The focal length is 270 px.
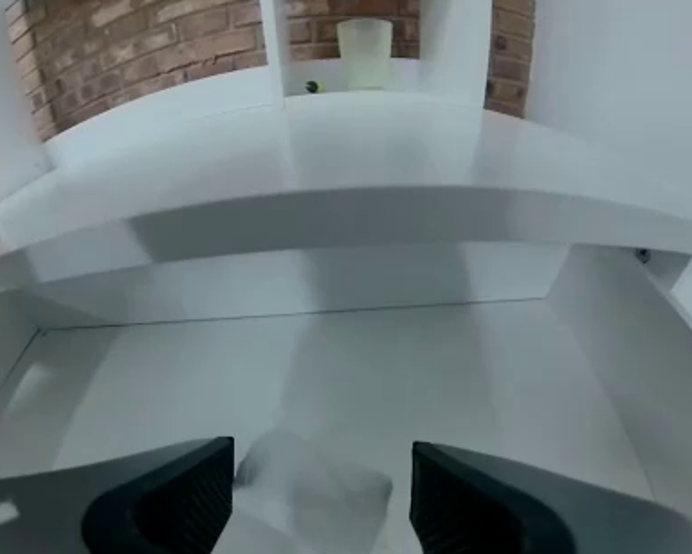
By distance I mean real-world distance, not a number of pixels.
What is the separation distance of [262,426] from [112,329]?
0.556ft

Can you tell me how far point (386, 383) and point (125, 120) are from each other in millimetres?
775

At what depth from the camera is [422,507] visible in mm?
67

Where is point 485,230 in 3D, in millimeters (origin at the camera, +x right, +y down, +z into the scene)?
(36, -13, 67)

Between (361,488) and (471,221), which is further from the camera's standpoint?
(361,488)

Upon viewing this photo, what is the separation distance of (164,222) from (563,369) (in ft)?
0.778

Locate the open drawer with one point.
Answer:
[471, 387]

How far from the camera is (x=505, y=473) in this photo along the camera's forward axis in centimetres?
5.4

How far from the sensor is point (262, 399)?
144 millimetres

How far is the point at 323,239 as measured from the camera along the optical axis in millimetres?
66

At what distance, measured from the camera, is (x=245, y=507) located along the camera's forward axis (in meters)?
0.096

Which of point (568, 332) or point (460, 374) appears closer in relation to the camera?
point (460, 374)

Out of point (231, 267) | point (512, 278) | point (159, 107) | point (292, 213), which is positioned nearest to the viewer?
point (292, 213)

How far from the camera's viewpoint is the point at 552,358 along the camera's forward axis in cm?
16.7

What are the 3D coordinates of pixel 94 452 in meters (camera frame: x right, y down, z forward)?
(-0.154, 0.103, 0.106)

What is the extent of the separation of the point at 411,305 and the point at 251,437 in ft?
0.472

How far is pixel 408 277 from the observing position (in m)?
0.188

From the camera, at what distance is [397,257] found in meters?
0.177
